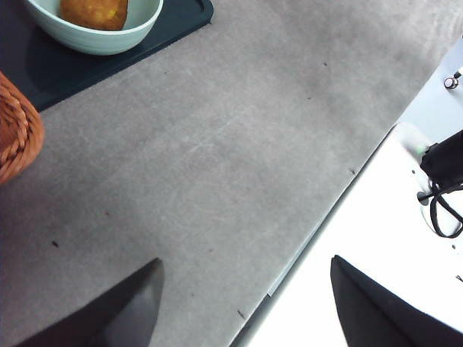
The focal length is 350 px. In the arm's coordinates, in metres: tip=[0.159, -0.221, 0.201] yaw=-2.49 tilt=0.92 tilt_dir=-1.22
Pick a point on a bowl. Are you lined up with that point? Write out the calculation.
Bowl: pixel (84, 40)
Spot straight below the gripper: (166, 326)
Offset right in the image ≈ -0.101 m
Offset up in the image ≈ 0.209 m
Image right, in the arm's axes = (cos(yaw), sin(yaw)) = (cos(-2.49), sin(-2.49)) = (-0.795, -0.606)
Image up, in the arm's axes = (-sin(yaw), cos(yaw)) = (0.606, -0.795)
Move = offset right * image right + offset up * image up = -0.101 * (-0.795, -0.606) + 0.209 * (0.606, -0.795) = (0.207, -0.105) m
New position = tip + move = (0.159, -0.221) + (0.207, -0.105) = (0.366, -0.326) m
Length of the move = sqrt(0.207^2 + (-0.105)^2) = 0.232 m
Lined up (within 0.02 m)? 0.232 >= 0.02, so no
